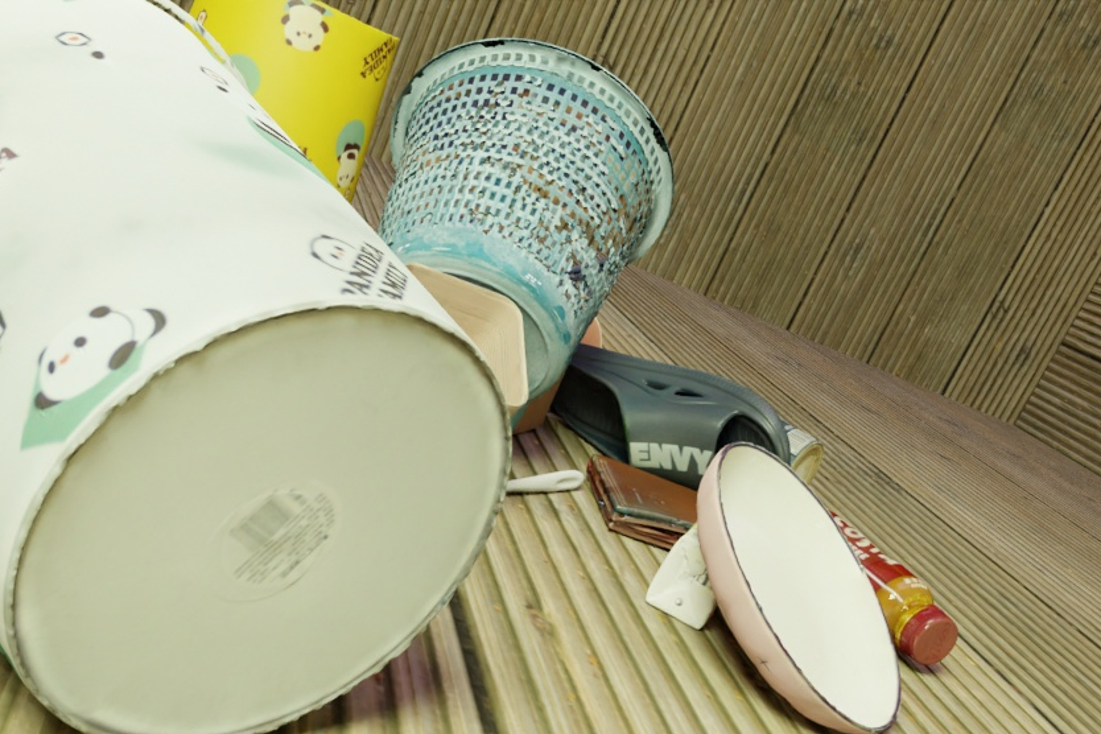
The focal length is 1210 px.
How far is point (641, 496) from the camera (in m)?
0.925
